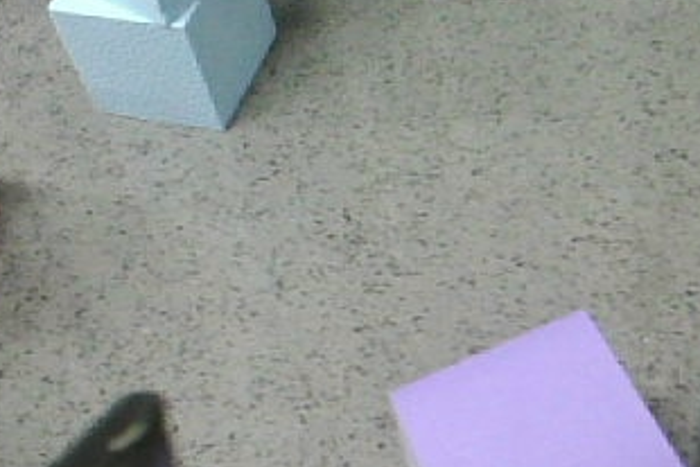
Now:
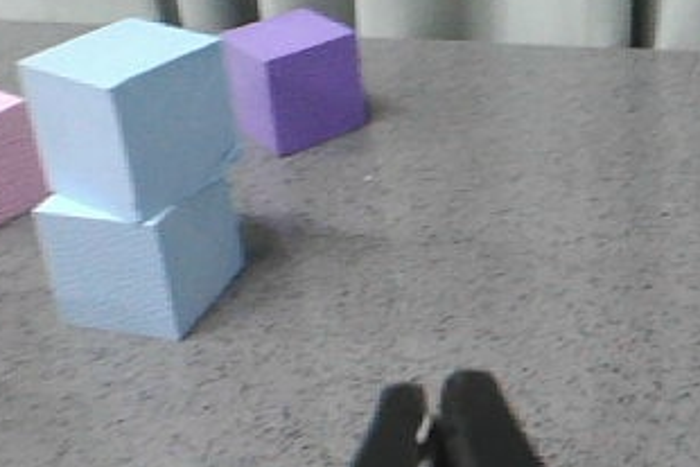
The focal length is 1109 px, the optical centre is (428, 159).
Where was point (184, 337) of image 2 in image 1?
[228, 126]
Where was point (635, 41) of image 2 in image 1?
out of view
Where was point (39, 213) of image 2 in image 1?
[53, 10]
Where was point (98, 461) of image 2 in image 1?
[164, 276]
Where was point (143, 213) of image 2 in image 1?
[168, 13]
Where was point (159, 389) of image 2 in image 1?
[212, 190]
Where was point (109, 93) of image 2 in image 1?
out of view
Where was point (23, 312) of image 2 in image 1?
[53, 97]
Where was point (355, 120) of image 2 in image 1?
out of view
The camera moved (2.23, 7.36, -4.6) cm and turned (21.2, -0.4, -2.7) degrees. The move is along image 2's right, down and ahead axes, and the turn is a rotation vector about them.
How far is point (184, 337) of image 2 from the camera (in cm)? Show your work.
In image 1: (228, 126)
Lens distortion: small
With the camera's turn undone = (228, 126) rotated by (-21.2, 0.4, 2.7) degrees = (216, 541)
Parallax in y = 541 - 337 = 204 px
Pixels from centre = 541 - 159 = 382 px
Depth = (focal length × move down - pixels from centre × move ahead) / parallax = (1109 × 7.36 - 382 × (-4.6)) / 204 = (8162.24 - (-1757.2)) / 204 = 9919.44 / 204 = 48.6 cm
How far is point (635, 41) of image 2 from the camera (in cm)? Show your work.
In image 1: out of view, so can't triangulate
Estimated depth ≈ 76.5 cm
